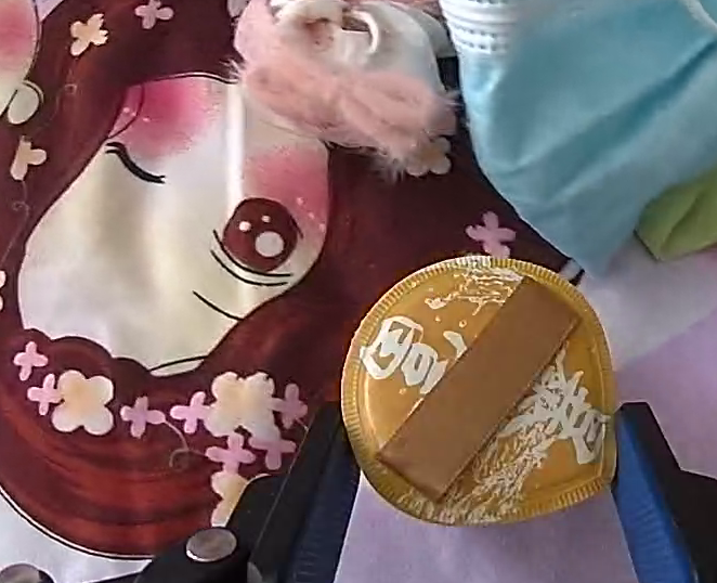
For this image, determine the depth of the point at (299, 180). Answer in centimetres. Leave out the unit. 16.6
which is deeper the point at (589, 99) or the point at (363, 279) point at (363, 279)
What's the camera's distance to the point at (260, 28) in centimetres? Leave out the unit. 14.6
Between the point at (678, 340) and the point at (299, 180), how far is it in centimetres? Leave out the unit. 10.4
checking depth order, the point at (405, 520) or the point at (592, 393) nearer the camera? point at (592, 393)
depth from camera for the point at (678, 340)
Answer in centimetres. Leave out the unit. 15.3
